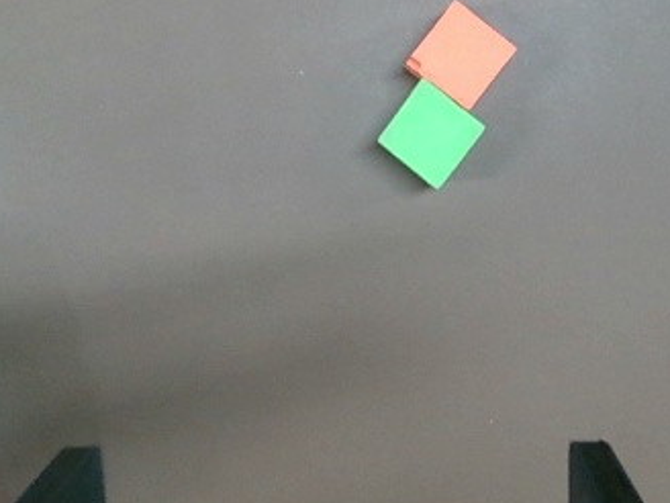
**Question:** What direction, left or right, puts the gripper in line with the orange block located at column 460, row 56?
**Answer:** Right, judging by the image.

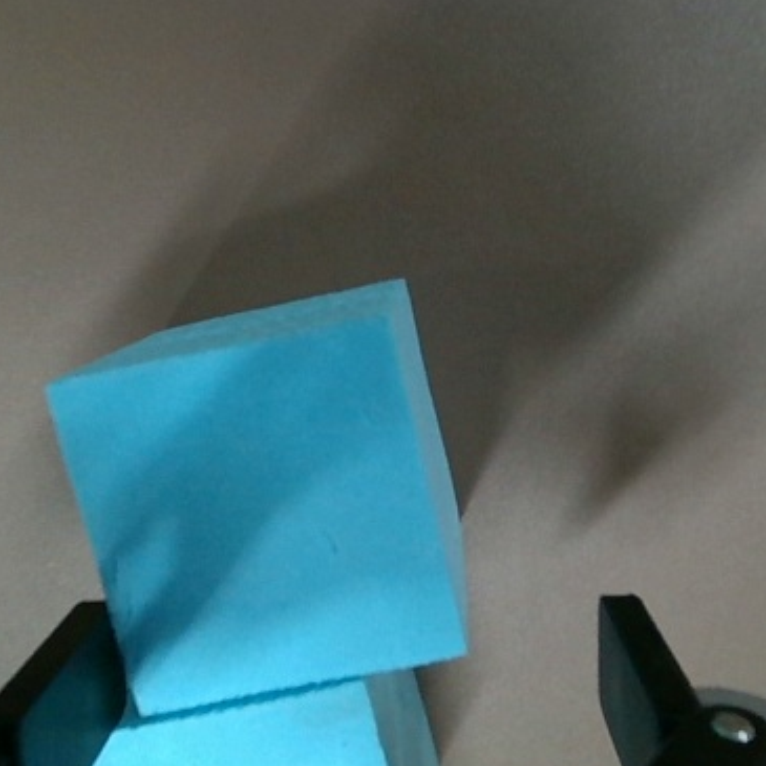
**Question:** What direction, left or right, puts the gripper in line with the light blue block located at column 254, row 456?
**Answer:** Left, judging by the image.

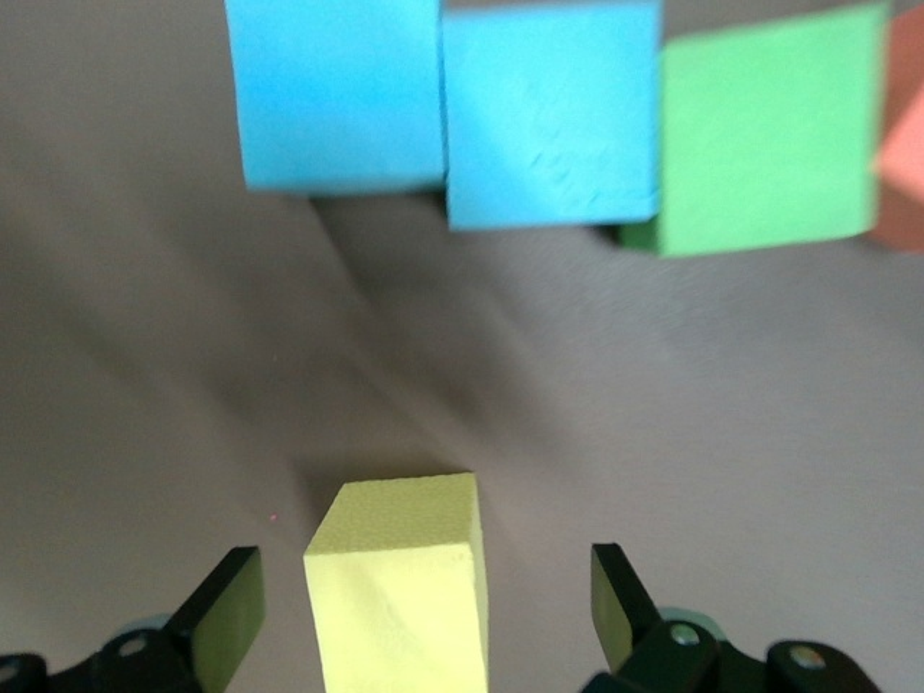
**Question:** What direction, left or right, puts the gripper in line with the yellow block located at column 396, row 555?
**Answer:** Left, judging by the image.

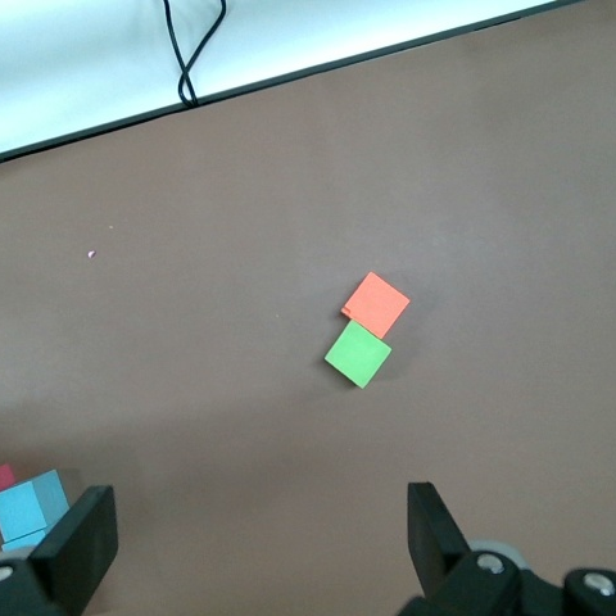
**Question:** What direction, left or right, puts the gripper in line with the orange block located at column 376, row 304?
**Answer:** Right, judging by the image.

